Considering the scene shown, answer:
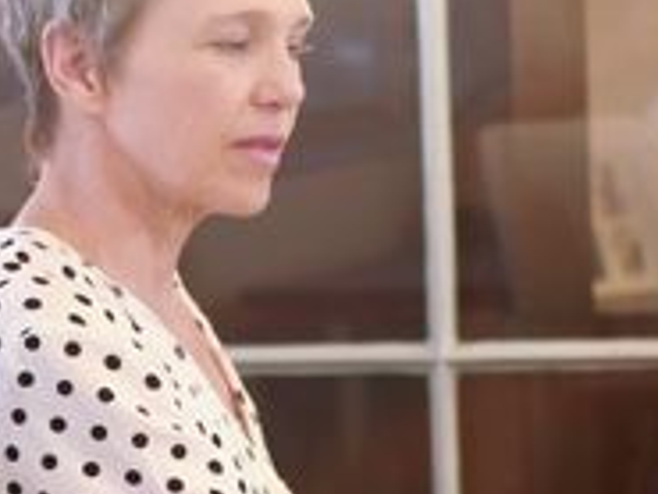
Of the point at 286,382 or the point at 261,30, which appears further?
the point at 286,382

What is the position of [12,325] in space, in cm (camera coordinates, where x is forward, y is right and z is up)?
(190, -19, -5)

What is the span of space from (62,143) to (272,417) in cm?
135

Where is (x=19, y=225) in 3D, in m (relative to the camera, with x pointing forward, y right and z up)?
(2.05, -0.20, 0.01)

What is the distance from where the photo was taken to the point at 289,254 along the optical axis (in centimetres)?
340

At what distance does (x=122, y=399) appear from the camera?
1.86 meters

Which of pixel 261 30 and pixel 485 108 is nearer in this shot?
pixel 261 30

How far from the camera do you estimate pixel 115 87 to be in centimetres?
207

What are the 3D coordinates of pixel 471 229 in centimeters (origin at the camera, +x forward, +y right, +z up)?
(334, 16, 2)

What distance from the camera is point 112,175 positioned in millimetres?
2083

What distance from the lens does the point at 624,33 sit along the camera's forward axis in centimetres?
330

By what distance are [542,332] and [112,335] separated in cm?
149

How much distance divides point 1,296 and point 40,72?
241 mm

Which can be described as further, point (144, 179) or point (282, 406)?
point (282, 406)

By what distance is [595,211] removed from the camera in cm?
333

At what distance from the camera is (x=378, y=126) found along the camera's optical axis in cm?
336

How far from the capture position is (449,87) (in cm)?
333

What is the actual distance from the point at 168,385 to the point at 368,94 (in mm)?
1479

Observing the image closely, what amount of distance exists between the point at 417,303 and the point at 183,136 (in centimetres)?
132

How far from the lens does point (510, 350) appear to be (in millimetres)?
3343

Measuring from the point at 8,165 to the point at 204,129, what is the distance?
1427 millimetres
